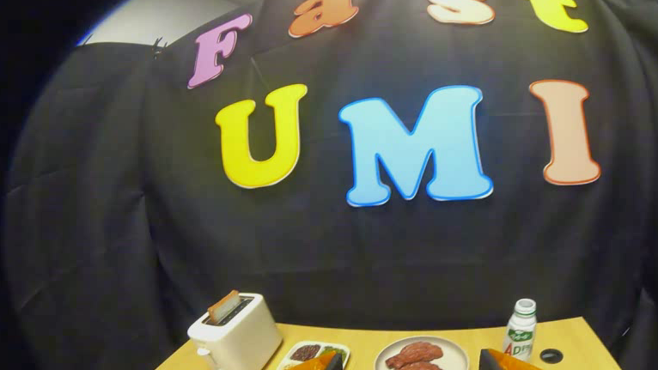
Input: Which is at a greater distance from the camera, the small white bottle near (520, 330) or the white toaster near (236, 337)?
Output: the white toaster
Input: Depth-wise, the small rectangular tray near (323, 346) or the spot at (220, 123): which comes first?
Output: the small rectangular tray near (323, 346)
Input: distance camera the spot at (641, 148)
Output: 372 millimeters
